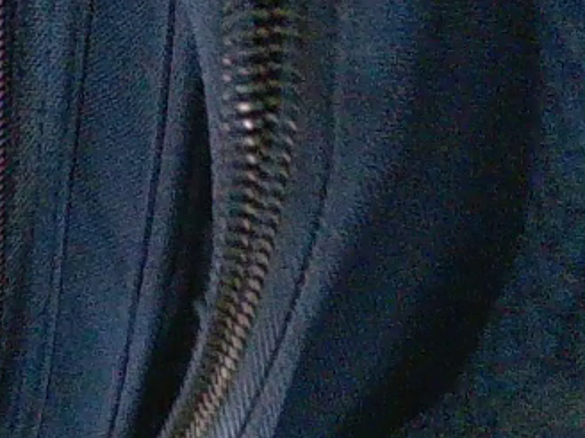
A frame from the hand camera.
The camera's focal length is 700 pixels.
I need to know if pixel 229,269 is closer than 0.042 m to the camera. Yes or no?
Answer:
No.
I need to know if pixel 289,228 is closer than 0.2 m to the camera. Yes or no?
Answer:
Yes.
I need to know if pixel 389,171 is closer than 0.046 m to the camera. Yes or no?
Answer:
No.
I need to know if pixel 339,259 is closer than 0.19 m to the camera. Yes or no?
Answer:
Yes.
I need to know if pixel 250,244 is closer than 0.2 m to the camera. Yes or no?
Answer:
Yes.
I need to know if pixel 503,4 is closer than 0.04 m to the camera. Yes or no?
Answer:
No.
